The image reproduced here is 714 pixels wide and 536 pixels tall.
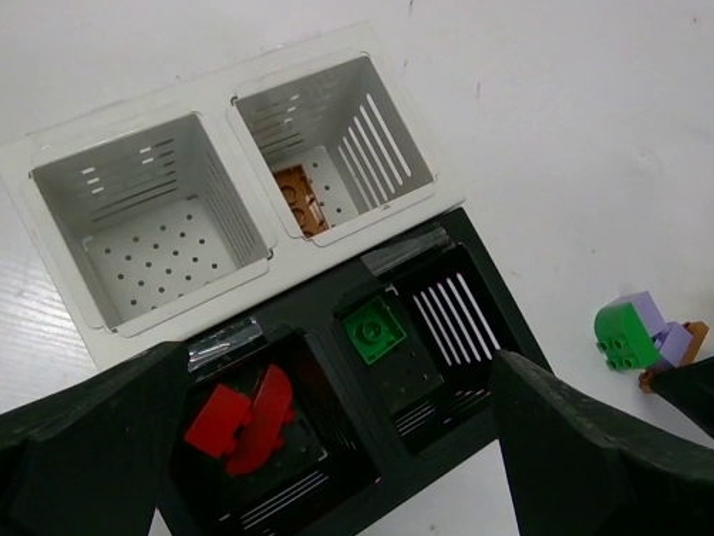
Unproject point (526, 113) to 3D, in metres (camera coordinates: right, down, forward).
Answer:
(0.141, -0.128, 0.469)

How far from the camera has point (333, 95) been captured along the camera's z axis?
31.1 cm

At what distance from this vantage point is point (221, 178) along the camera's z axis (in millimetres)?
268

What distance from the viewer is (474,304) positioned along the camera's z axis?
0.293m

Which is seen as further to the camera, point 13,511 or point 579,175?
point 579,175

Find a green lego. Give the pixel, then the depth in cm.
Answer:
[373, 331], 35.2 cm

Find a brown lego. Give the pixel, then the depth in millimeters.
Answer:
(303, 196), 362 millimeters

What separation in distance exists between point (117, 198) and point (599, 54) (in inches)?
16.93

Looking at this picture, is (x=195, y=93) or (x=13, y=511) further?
(x=195, y=93)

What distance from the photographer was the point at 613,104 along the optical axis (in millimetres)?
496

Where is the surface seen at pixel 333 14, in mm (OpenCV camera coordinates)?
(-18, -195, 439)

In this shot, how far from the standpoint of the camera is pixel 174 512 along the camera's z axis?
0.216m

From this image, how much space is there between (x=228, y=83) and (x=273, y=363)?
152mm

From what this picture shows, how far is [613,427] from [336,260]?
17.9 cm

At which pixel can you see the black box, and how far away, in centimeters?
(356,518), 23.4 centimeters

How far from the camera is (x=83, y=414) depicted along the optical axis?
0.094 meters

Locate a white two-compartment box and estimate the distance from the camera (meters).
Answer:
(24, 164), 0.231 meters

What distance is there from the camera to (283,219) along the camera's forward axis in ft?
0.832

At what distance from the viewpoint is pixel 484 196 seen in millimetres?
439

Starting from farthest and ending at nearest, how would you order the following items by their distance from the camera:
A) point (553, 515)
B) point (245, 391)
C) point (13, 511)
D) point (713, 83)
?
1. point (713, 83)
2. point (245, 391)
3. point (553, 515)
4. point (13, 511)

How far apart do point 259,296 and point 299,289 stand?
0.018 metres
